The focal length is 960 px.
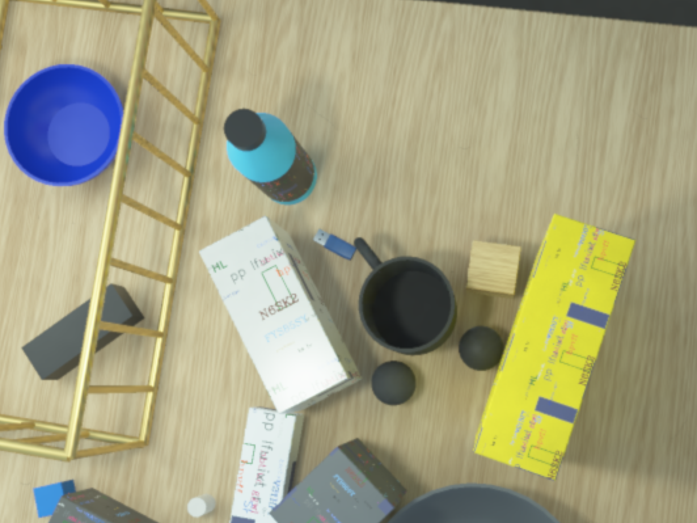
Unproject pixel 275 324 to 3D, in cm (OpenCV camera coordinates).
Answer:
(-5.9, 5.2, 78.5)

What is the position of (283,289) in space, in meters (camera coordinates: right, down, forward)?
(-0.053, 0.023, 0.788)

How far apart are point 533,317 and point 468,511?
0.853ft

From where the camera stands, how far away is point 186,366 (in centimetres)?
88.9

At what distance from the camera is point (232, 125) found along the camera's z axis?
0.732 m

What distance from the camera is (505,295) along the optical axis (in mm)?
834

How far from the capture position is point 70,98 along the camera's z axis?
3.054ft

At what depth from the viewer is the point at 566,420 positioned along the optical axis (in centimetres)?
62.2

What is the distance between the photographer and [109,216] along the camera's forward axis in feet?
2.425

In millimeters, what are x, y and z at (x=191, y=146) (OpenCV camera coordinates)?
(-145, -107, 903)

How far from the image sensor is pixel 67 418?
2.947ft

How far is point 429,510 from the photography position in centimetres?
81.0

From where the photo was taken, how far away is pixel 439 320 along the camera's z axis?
0.857 metres

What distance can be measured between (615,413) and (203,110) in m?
0.467
